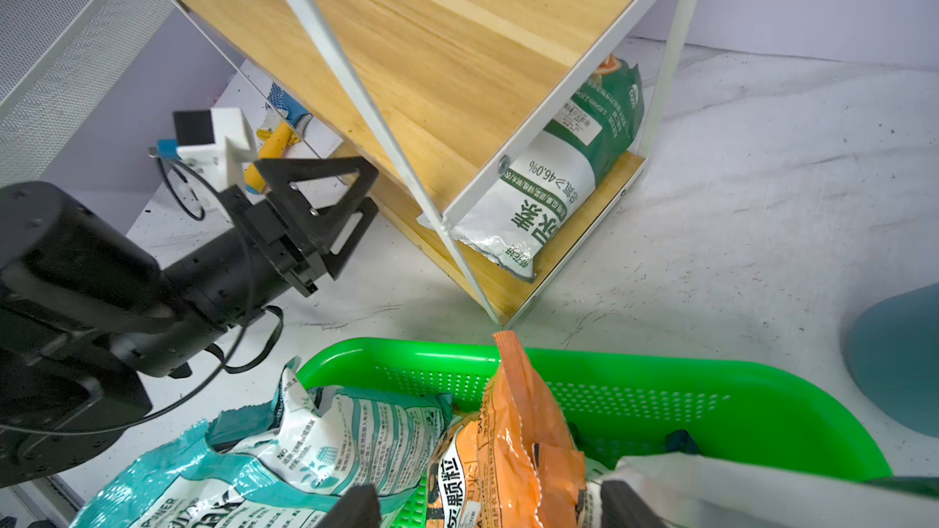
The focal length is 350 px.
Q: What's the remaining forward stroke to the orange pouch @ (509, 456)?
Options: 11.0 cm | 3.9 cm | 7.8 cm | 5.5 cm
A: 5.5 cm
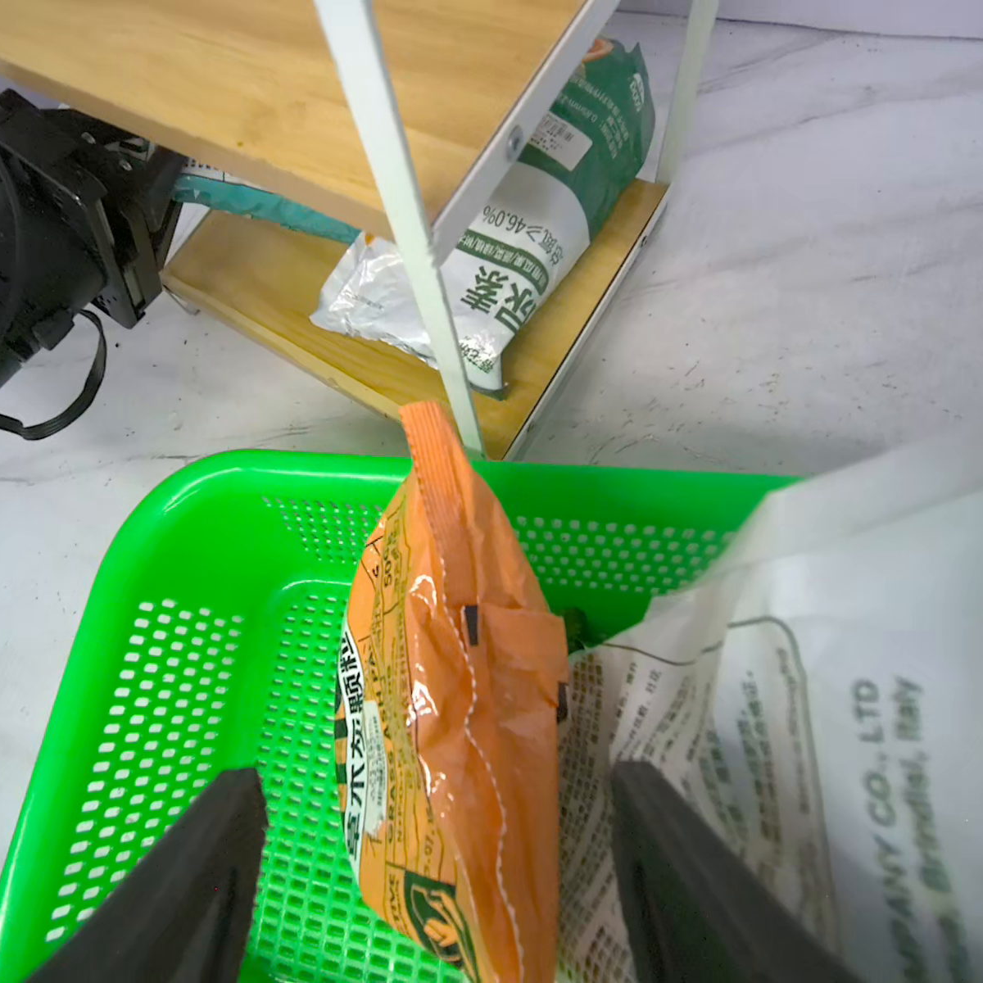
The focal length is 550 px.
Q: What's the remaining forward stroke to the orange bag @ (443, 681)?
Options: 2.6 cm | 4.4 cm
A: 4.4 cm
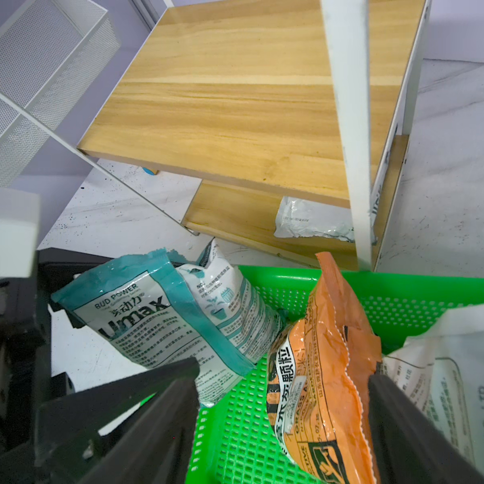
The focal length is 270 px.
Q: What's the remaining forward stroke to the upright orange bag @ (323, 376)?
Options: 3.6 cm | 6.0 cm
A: 6.0 cm
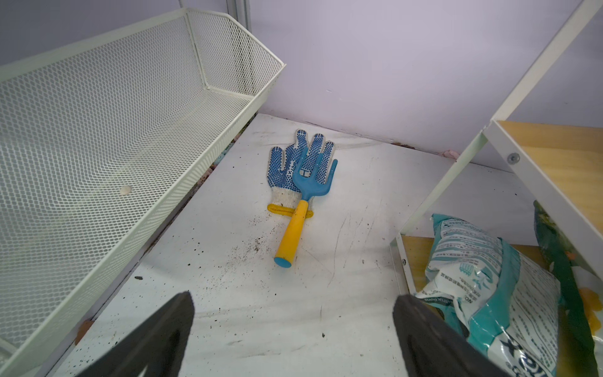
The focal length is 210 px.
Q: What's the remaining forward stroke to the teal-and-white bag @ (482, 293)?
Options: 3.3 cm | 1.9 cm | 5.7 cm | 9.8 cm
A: 5.7 cm
